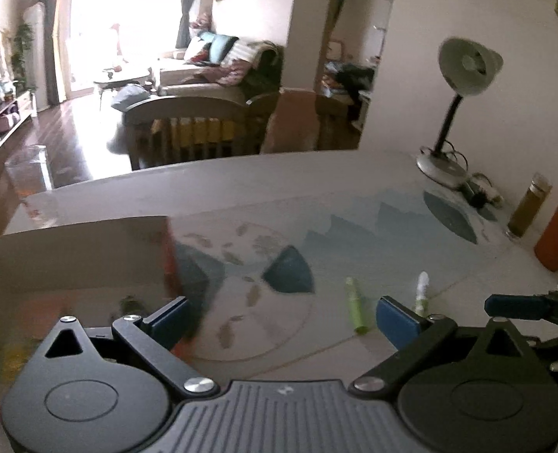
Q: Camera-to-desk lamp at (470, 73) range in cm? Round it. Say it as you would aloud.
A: Forty-nine centimetres.
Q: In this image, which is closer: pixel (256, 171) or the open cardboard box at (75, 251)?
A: The open cardboard box at (75, 251).
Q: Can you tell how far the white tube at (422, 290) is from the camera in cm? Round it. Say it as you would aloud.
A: Forty centimetres.
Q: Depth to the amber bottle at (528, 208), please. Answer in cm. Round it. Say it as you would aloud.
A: Fifty-one centimetres.
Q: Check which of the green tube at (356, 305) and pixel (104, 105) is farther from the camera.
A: Pixel (104, 105).
